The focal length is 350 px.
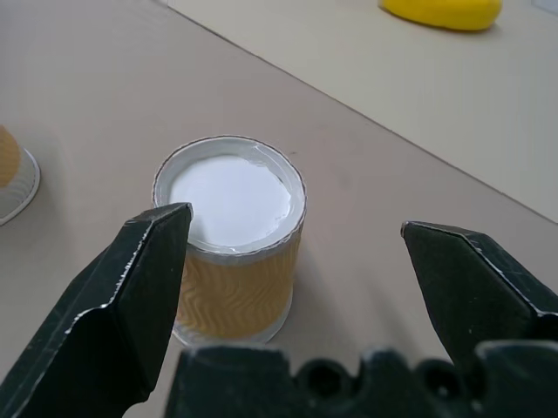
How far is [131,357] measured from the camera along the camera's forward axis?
0.061 metres

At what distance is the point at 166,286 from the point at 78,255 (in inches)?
4.82

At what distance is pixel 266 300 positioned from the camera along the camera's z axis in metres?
0.136

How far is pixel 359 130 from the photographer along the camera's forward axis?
0.898ft

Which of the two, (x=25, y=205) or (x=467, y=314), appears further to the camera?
(x=25, y=205)

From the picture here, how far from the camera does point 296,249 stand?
0.137m

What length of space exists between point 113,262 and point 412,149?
0.835 feet

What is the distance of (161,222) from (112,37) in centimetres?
29.4

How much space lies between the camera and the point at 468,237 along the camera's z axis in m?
0.074

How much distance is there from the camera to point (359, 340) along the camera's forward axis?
0.519 ft

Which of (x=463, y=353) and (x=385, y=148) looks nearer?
(x=463, y=353)

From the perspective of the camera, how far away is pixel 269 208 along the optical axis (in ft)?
0.397

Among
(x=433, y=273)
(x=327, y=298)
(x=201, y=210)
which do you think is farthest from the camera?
(x=327, y=298)

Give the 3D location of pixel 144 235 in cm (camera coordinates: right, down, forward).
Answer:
(-2.7, 0.6, 7.0)

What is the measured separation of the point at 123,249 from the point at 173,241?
17 millimetres

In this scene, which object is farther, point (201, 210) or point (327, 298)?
point (327, 298)

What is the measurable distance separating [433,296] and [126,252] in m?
0.073

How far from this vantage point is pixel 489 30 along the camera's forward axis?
443 millimetres

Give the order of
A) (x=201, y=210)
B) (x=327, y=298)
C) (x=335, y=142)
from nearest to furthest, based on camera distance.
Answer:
(x=201, y=210) < (x=327, y=298) < (x=335, y=142)

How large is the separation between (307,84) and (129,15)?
0.187 m

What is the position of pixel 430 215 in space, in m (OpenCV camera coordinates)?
(0.102, 0.006, 0.227)

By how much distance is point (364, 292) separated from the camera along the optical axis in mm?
173

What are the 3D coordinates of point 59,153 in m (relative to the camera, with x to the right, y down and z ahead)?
(-0.134, -0.033, 0.210)
